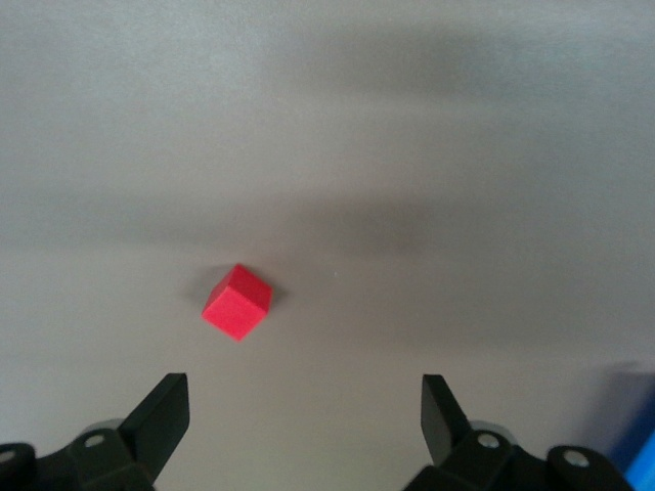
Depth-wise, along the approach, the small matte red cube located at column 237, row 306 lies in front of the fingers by 4.8 inches.
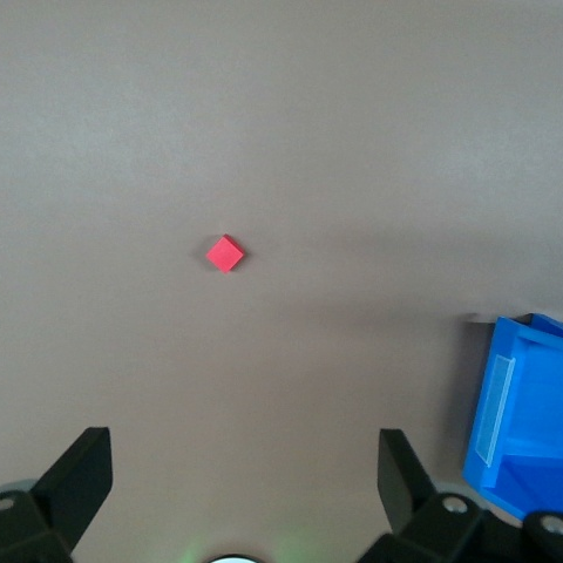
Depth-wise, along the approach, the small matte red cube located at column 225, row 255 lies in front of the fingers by 17.0 inches.
